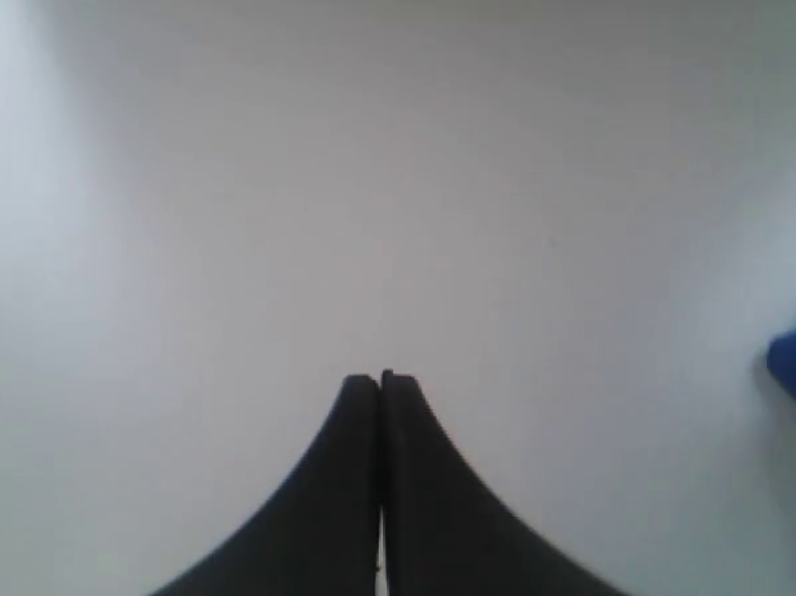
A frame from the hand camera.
Distance from the fingertips to the blue towel seen at <783, 350>: 11.8 inches.
